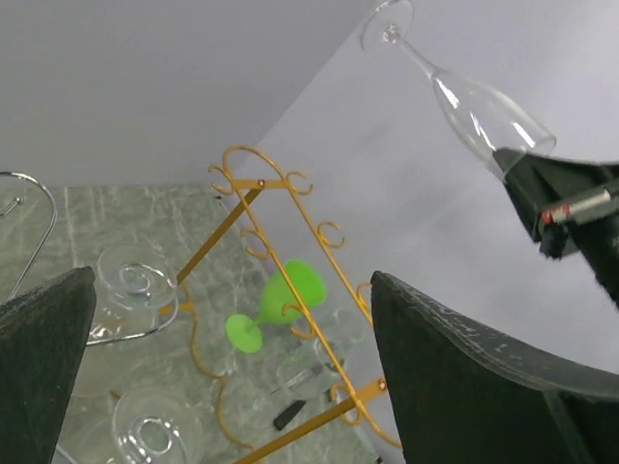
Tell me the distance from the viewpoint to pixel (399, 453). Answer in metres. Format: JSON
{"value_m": 0.888}
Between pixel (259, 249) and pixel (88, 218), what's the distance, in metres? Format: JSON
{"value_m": 0.372}
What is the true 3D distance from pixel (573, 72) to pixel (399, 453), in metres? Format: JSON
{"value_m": 0.678}
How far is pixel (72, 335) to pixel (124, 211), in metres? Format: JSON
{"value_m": 0.735}
